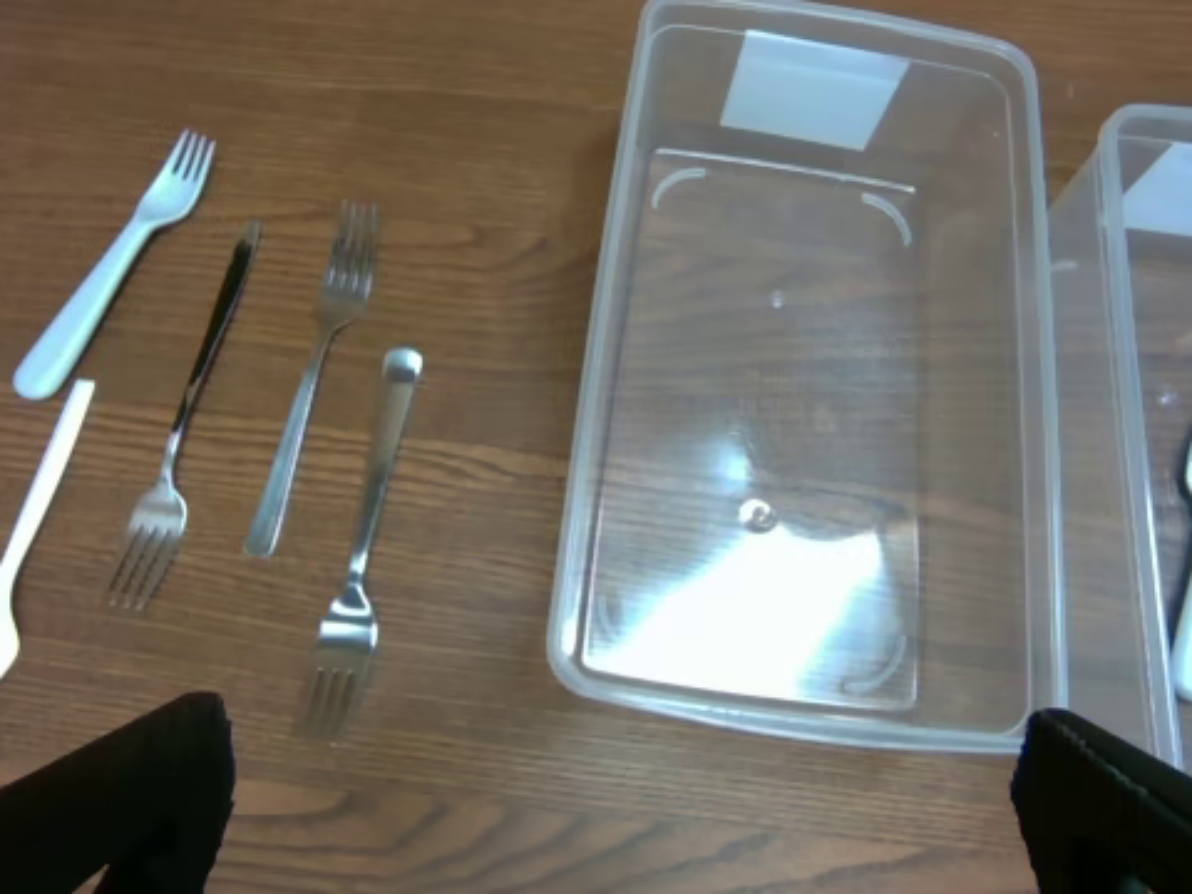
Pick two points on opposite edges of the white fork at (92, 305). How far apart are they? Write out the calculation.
Real span ≈ 16.1 cm
Endpoints: (29, 395), (208, 141)
Span in pixels = √((208 - 29)² + (395 - 141)²) = 311 px
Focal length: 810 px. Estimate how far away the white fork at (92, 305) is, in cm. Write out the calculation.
Distance = focal length × real span / span in pixels = 810 × 16.1 / 311 = 41.9 cm
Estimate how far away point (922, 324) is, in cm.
43.6
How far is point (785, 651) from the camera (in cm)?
37.6
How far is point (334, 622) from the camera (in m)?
0.362
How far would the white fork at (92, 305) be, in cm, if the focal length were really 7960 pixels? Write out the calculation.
Distance = focal length × real span / span in pixels = 7960 × 16.1 / 311 = 412.1 cm
